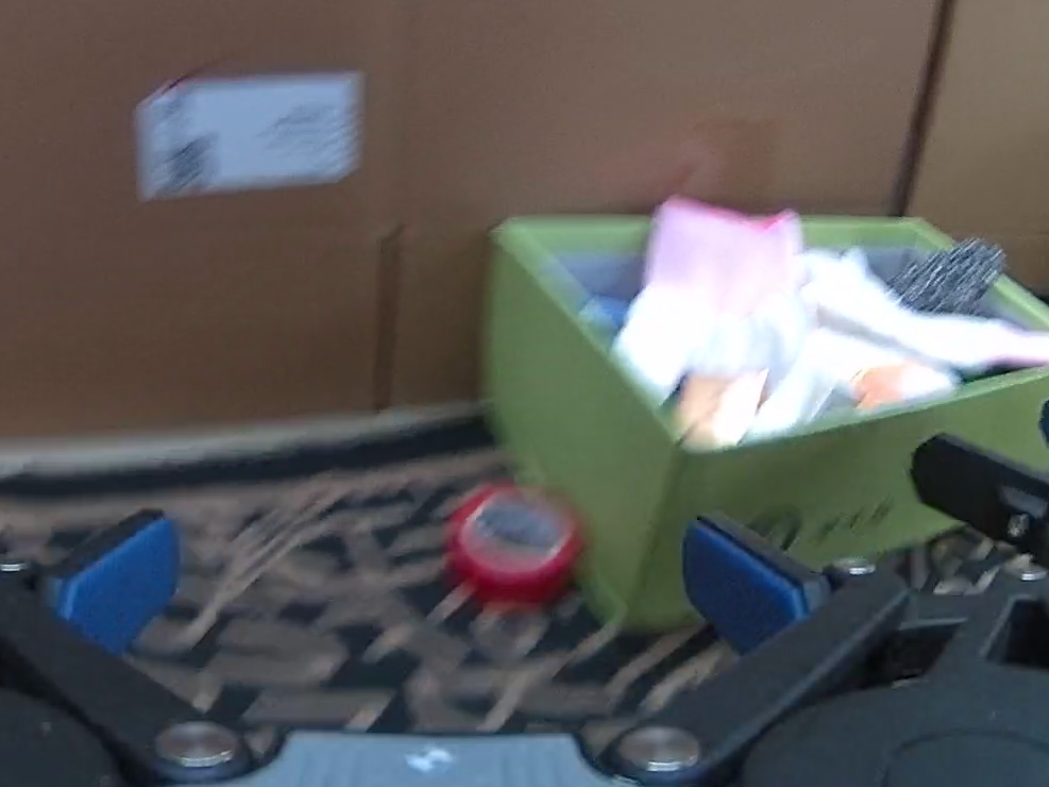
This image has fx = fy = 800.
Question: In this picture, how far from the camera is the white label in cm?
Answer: The white label sits about 32.3 centimetres away.

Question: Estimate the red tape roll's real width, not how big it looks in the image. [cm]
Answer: Close to 5.4 centimetres.

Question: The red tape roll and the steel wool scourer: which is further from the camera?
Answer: I think the steel wool scourer.

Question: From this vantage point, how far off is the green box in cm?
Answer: Somewhere near 28.5 centimetres.

